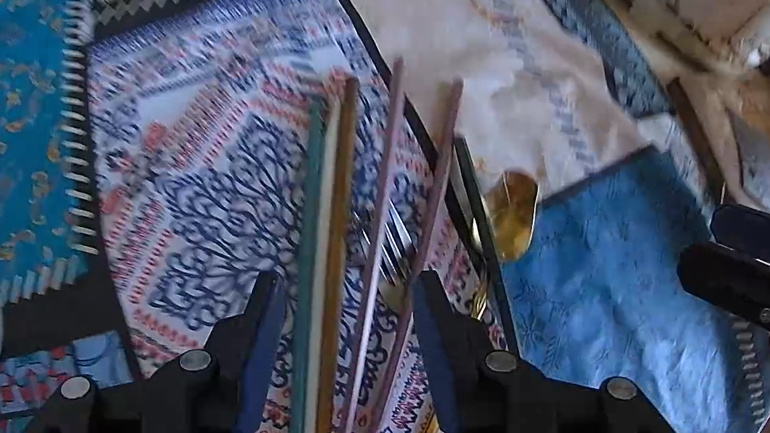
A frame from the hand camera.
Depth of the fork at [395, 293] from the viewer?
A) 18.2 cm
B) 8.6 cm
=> A
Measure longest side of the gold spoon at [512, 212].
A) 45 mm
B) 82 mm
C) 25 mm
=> A
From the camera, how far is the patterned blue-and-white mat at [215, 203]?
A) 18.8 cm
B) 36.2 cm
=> A
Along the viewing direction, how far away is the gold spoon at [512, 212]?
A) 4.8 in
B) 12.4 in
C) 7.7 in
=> C
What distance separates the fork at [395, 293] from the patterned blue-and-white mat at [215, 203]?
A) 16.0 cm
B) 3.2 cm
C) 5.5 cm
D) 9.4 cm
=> D
